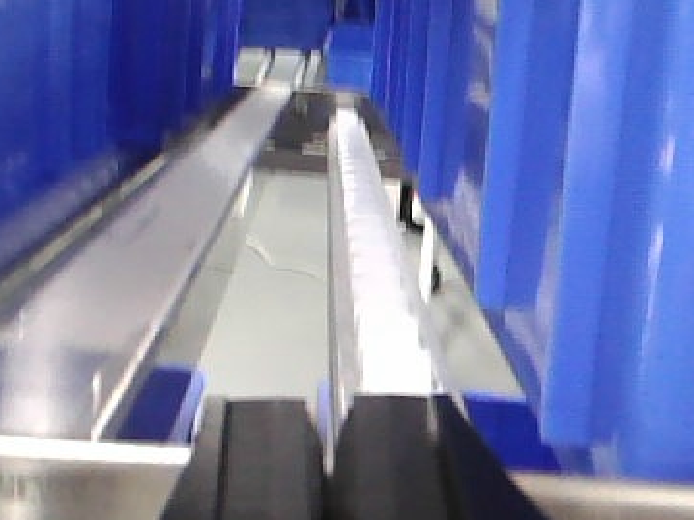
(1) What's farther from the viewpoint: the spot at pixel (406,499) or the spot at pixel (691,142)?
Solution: the spot at pixel (691,142)
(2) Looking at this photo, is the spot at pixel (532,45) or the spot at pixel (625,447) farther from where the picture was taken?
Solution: the spot at pixel (532,45)
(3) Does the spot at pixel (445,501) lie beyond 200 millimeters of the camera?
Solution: nope
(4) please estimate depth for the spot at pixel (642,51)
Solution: 202 millimeters
